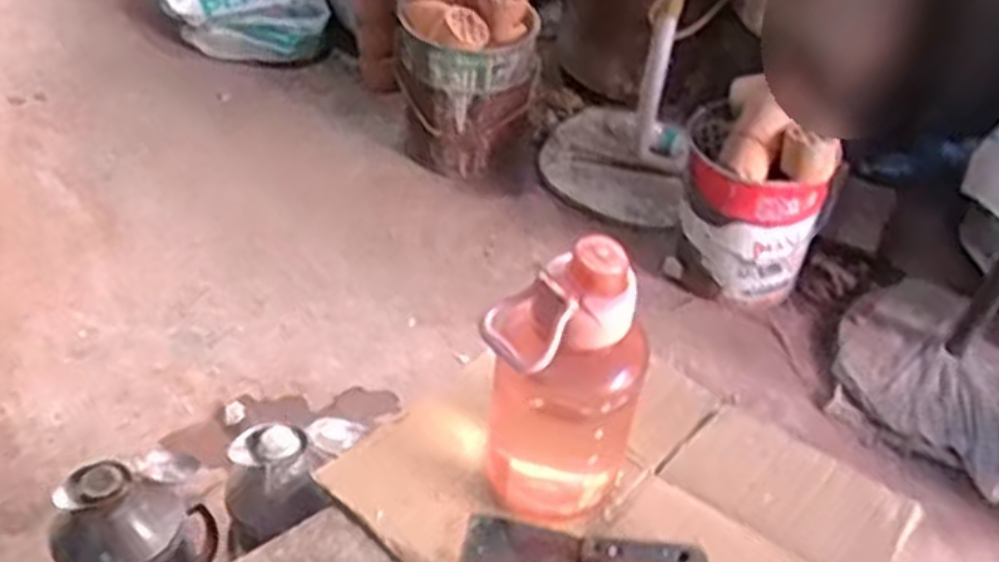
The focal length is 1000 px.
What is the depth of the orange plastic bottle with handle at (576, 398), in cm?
73.0
